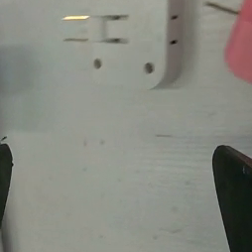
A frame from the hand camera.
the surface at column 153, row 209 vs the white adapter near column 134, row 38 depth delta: 0.03 m.
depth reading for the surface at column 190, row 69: 0.21 m.
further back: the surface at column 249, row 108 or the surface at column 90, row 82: The surface at column 90, row 82.
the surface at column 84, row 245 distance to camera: 0.29 m.
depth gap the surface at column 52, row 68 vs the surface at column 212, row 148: 0.06 m.
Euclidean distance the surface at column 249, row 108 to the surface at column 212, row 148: 0.03 m.
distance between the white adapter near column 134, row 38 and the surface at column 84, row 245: 0.16 m.
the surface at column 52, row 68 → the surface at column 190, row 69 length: 0.11 m.
